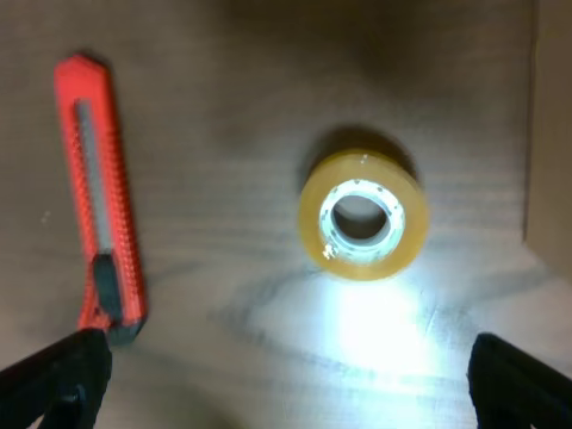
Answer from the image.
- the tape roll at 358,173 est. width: 0.054 m
